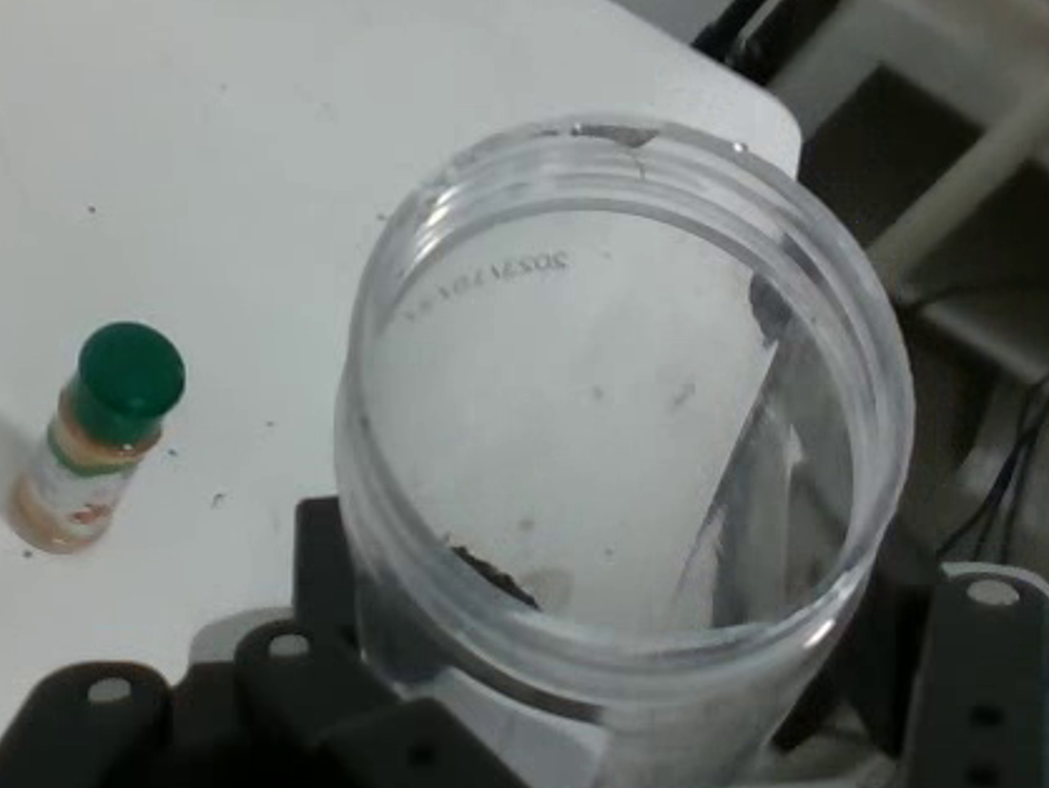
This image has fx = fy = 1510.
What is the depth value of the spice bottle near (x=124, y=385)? From the viewpoint of this photo, the spice bottle near (x=124, y=385) is 19.5 in away.
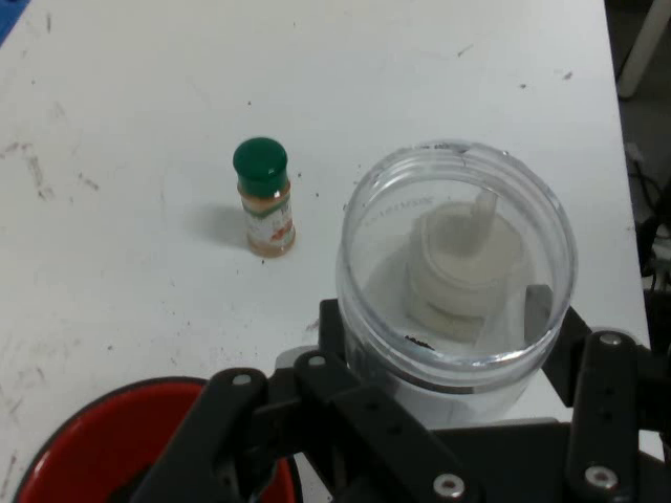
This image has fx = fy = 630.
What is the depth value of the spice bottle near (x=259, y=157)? From the viewpoint of this photo, the spice bottle near (x=259, y=157) is 16.5 in away.
